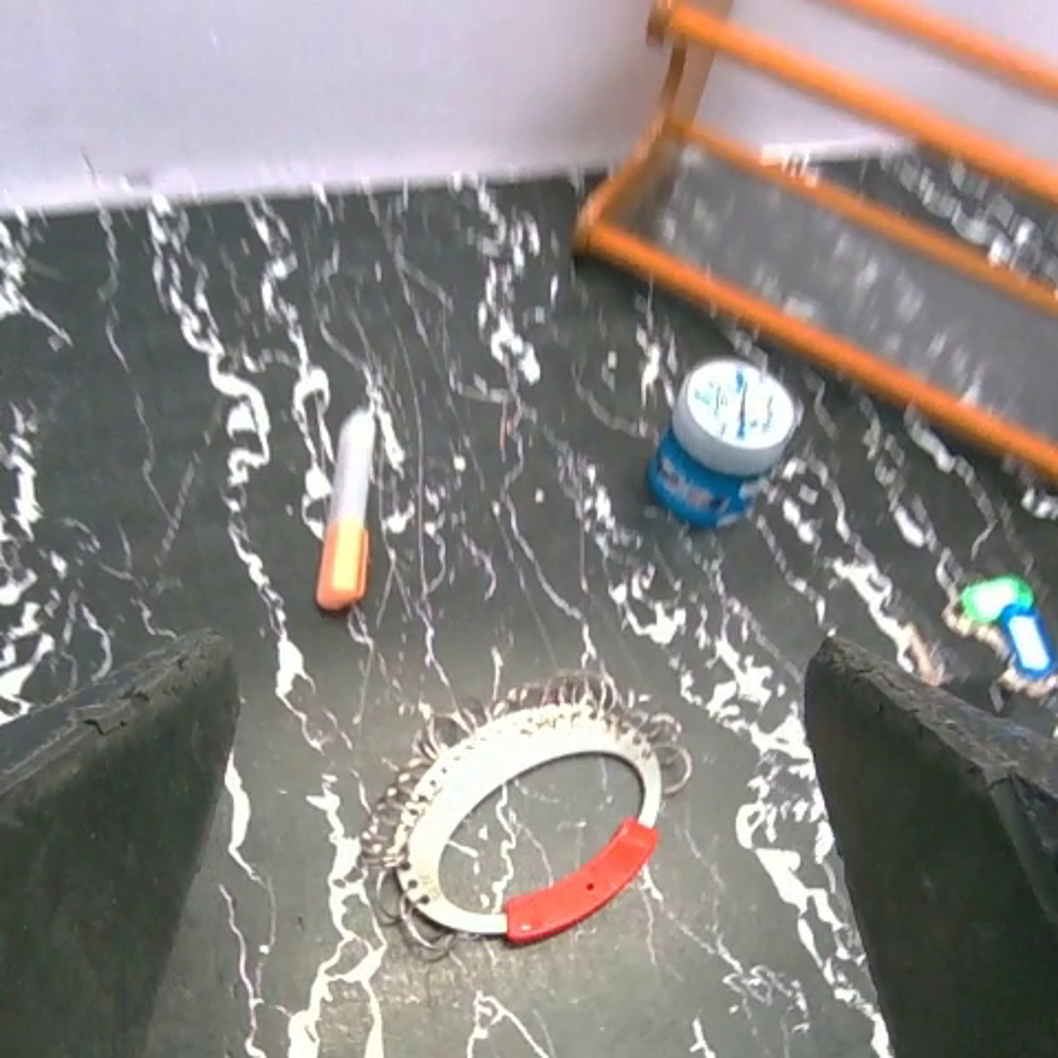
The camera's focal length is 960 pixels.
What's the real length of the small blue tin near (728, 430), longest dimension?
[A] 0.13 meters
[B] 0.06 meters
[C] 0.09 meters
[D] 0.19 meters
[C] 0.09 meters
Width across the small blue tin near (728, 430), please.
0.06 meters
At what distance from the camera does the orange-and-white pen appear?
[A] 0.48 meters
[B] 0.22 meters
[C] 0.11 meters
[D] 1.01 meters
[A] 0.48 meters
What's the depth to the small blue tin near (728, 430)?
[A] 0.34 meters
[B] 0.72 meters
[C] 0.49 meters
[C] 0.49 meters
